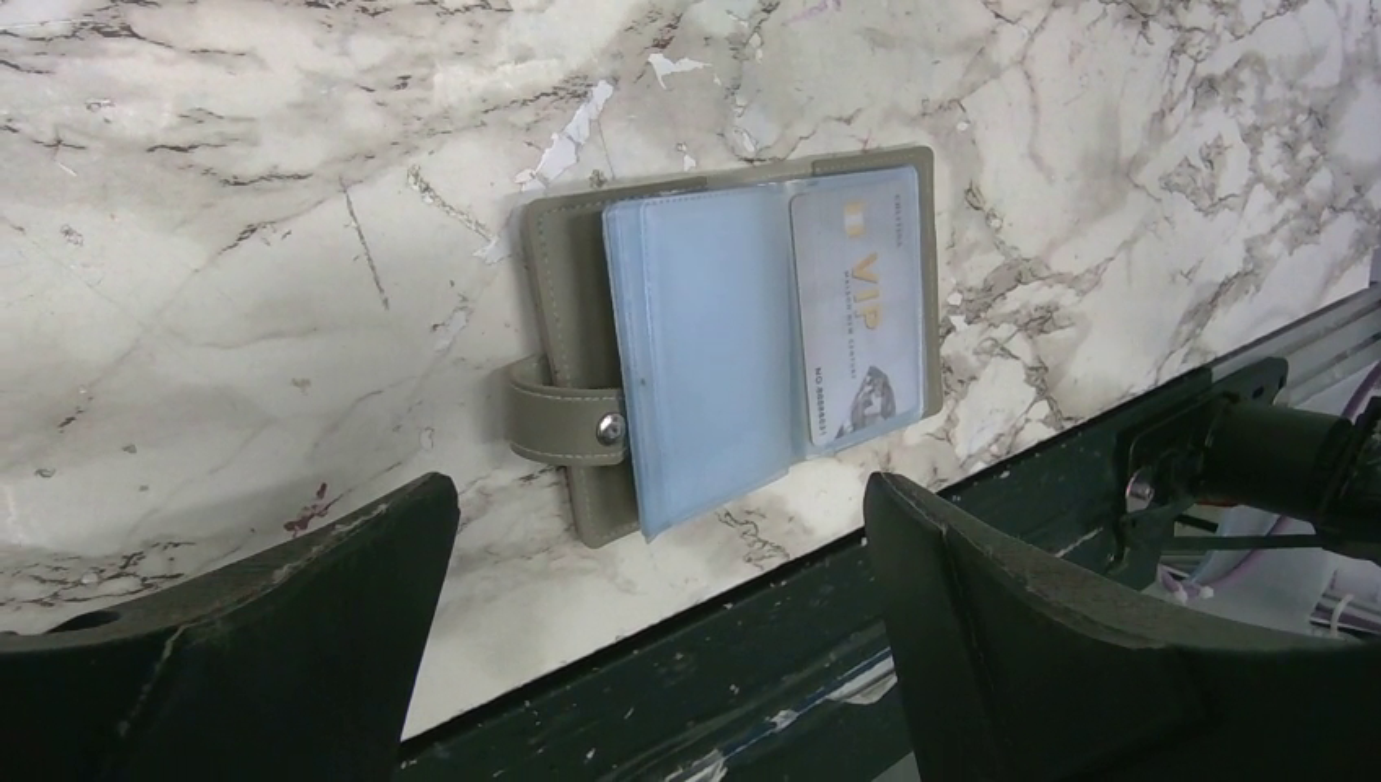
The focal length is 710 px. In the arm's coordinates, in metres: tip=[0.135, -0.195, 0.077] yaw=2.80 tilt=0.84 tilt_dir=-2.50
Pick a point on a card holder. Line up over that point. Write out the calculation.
Card holder: pixel (658, 406)
Spot straight below the gripper: (574, 439)
Error right in the picture ~ 0.024 m
Error up in the picture ~ 0.007 m
Picture right, in the arm's axes = (cos(yaw), sin(yaw)) = (cos(2.80), sin(2.80)) = (-0.942, 0.335)
Picture up, in the arm's axes = (-sin(yaw), cos(yaw)) = (-0.335, -0.942)
Move = error right * picture right + error up * picture up = 0.024 * (-0.942, 0.335) + 0.007 * (-0.335, -0.942) = (-0.025, 0.001) m
New position = tip + move = (0.135, -0.195) + (-0.025, 0.001) = (0.110, -0.194) m
Distance to move = sqrt((-0.025)**2 + 0.001**2) = 0.025 m
Already lined up (within 0.02 m)? 0.025 >= 0.02, so no
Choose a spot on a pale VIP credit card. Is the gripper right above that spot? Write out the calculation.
Pale VIP credit card: pixel (855, 235)
Spot straight below the gripper: (574, 439)
Error right in the picture ~ 0.107 m
Error up in the picture ~ 0.055 m
Picture right, in the arm's axes = (cos(yaw), sin(yaw)) = (cos(2.80), sin(2.80)) = (-0.942, 0.335)
Picture up, in the arm's axes = (-sin(yaw), cos(yaw)) = (-0.335, -0.942)
Move = error right * picture right + error up * picture up = 0.107 * (-0.942, 0.335) + 0.055 * (-0.335, -0.942) = (-0.119, -0.016) m
New position = tip + move = (0.135, -0.195) + (-0.119, -0.016) = (0.016, -0.211) m
Distance to move = sqrt((-0.119)**2 + (-0.016)**2) = 0.120 m
Lined up (within 0.02 m)? 0.120 >= 0.02, so no
